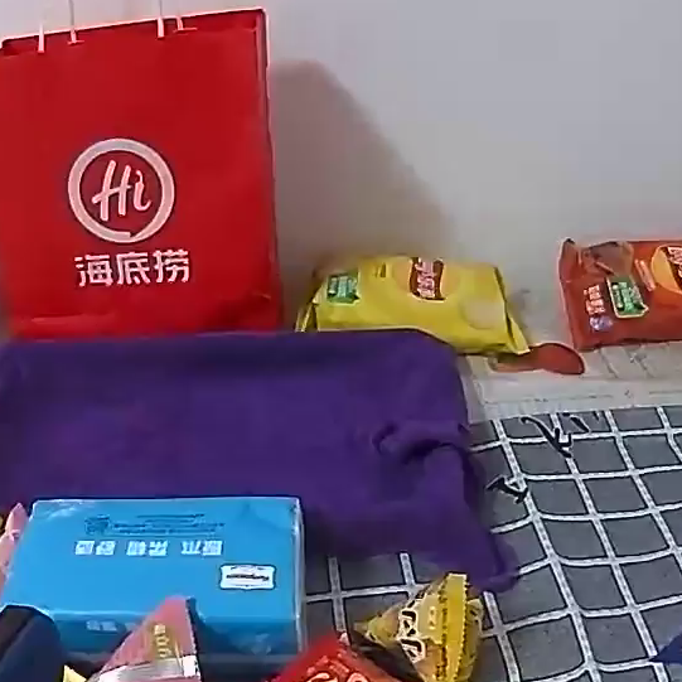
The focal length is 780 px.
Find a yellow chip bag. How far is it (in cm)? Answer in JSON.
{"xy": [450, 301], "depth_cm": 65.2}
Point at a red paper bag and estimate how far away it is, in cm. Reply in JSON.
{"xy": [121, 141], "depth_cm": 52.7}
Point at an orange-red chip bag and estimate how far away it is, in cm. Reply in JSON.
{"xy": [625, 290], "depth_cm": 67.7}
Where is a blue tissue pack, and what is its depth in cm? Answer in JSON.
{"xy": [93, 562], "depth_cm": 36.8}
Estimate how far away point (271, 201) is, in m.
0.568
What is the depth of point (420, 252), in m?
0.735
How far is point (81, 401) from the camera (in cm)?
56.7
